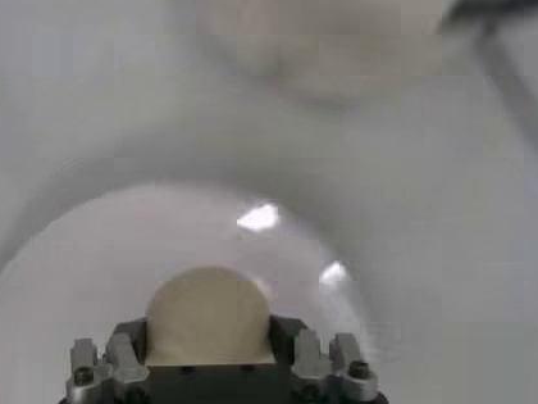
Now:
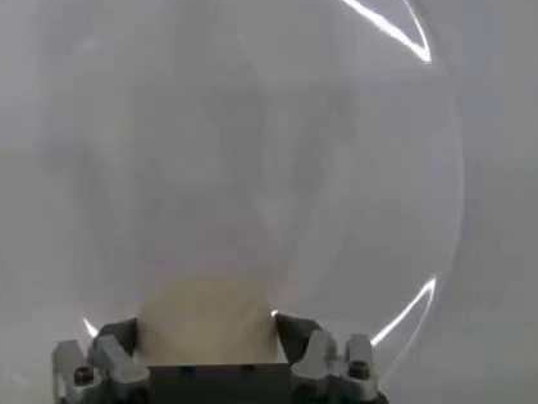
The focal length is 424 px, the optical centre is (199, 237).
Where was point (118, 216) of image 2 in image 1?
hidden
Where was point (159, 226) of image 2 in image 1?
out of view
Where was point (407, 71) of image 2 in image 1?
hidden
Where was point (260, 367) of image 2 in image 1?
on the gripper
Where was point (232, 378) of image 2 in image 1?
on the gripper
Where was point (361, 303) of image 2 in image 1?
out of view
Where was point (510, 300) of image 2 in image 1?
out of view
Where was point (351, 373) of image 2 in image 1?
on the gripper
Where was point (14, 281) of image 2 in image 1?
out of view
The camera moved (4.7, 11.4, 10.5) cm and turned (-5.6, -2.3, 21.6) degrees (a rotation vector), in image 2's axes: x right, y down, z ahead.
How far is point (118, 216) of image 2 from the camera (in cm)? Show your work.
In image 1: hidden, so can't triangulate
Estimated depth ≈ 23.7 cm
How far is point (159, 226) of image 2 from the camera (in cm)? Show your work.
In image 1: out of view, so can't triangulate
Estimated depth ≈ 24.0 cm
